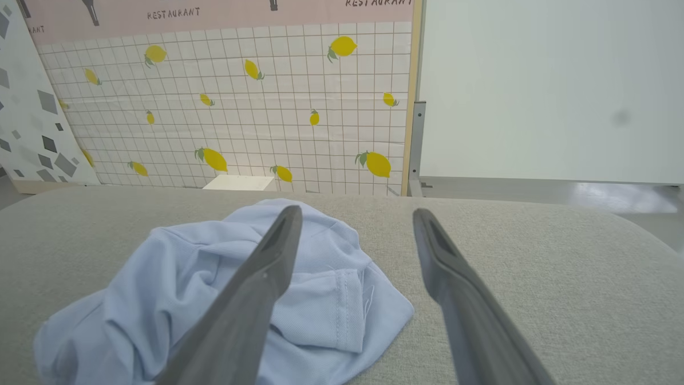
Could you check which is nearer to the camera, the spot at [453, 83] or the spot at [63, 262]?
the spot at [63, 262]
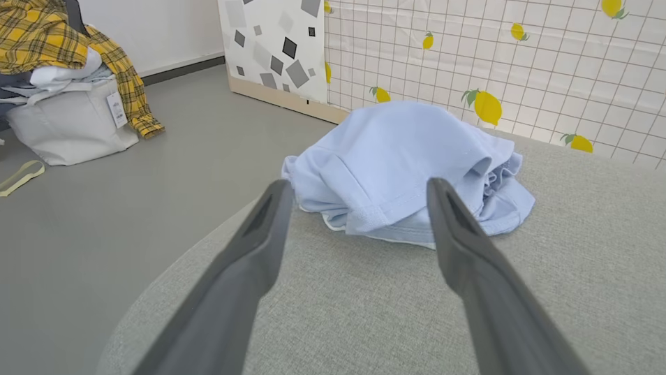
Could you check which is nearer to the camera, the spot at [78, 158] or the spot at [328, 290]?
the spot at [328, 290]
